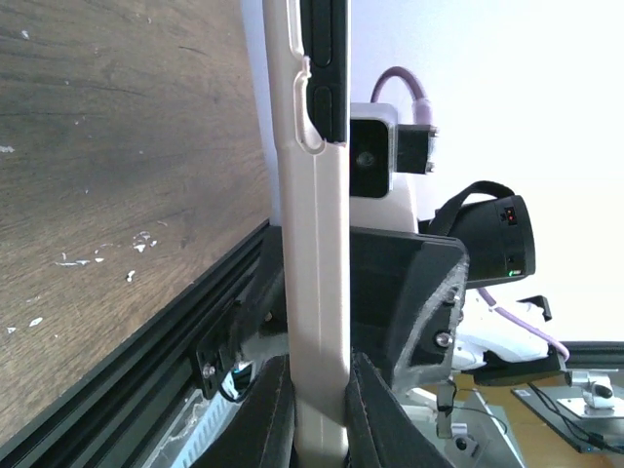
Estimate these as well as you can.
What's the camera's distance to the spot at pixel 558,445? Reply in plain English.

It's about 71.7 centimetres away.

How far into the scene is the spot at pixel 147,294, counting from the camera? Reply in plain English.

The spot at pixel 147,294 sits about 34.0 centimetres away.

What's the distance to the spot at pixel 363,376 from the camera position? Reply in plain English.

7.8 centimetres from the camera.

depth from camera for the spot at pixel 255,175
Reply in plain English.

It's about 63.4 centimetres away.

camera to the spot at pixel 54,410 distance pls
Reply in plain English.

Roughly 24.4 centimetres.

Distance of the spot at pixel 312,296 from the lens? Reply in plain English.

Depth: 7.3 centimetres.

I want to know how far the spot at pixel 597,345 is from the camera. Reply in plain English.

It's 72.3 centimetres away.

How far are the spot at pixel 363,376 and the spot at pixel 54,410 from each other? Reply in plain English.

Roughly 25.9 centimetres in a straight line.

